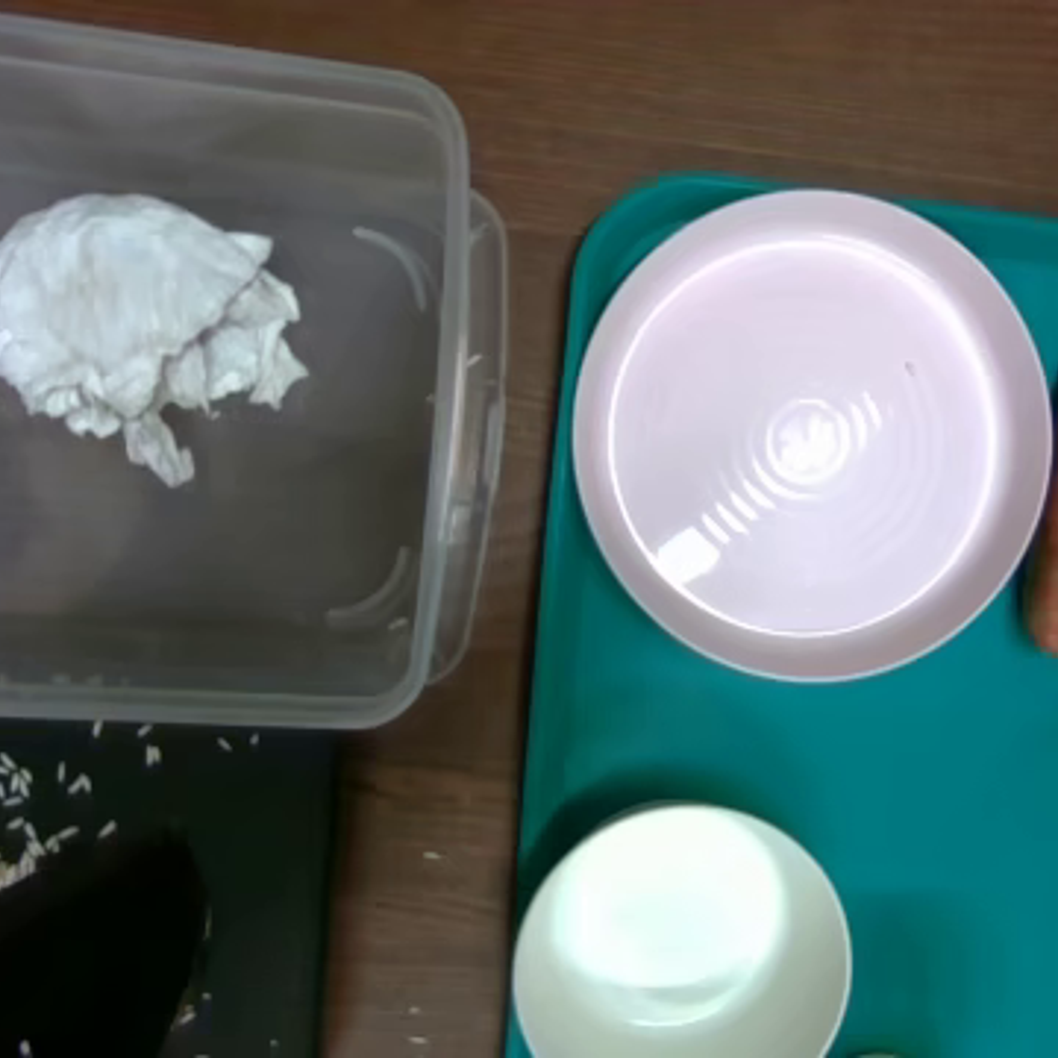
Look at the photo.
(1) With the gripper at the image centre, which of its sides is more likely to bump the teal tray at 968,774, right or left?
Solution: Right.
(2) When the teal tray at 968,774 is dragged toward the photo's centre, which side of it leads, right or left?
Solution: Left.
